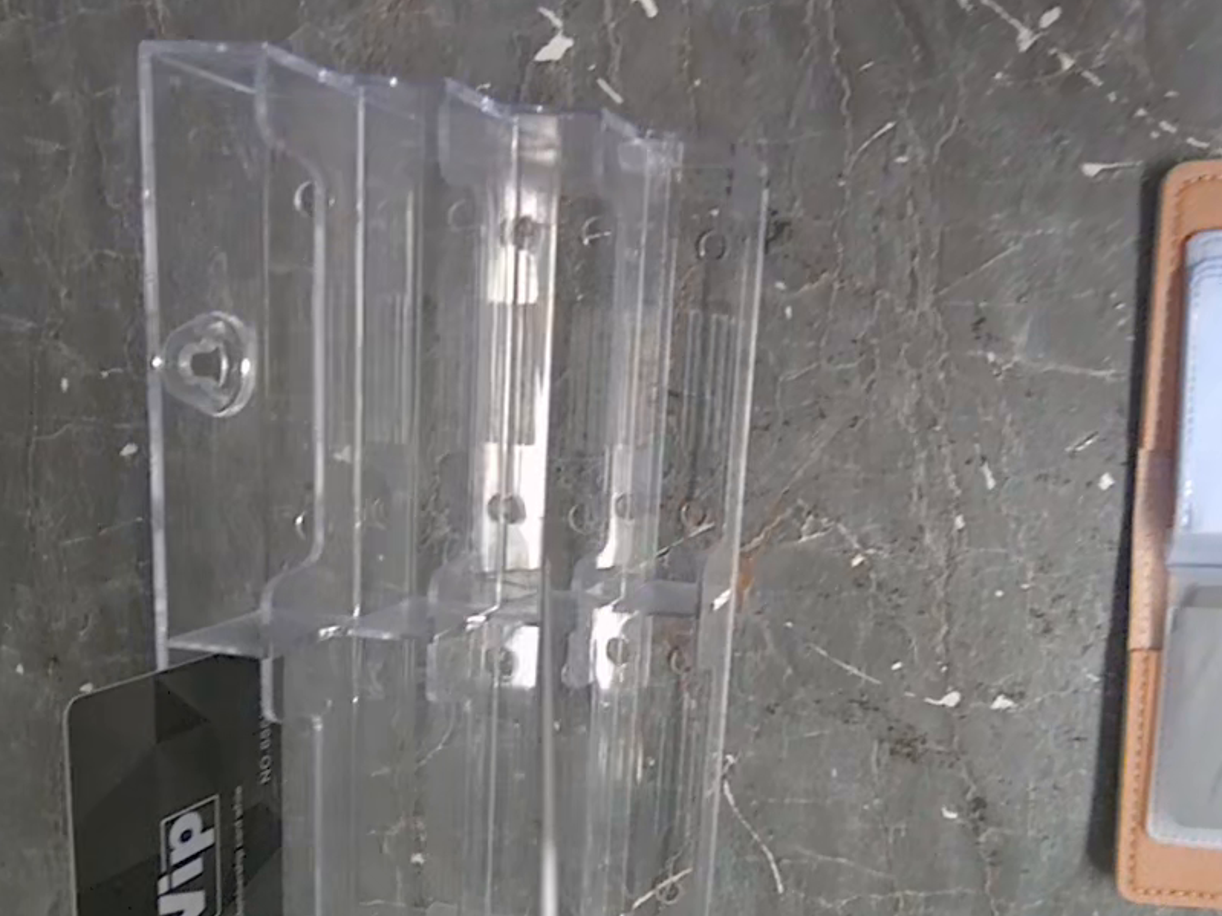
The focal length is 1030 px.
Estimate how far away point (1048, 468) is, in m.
0.24
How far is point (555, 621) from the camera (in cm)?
28.0
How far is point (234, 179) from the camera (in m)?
0.19
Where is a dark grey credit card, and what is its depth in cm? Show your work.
Position in the image: (169, 743)
Edge pixels: (76, 908), (280, 898)
Span in the image = √((280 - 76)² + (908 - 898)²) = 204 px
Physical span ≈ 4.1 cm
Distance = focal length × physical span / span in the image = 1030 × 4.1 / 204 = 20.7 cm
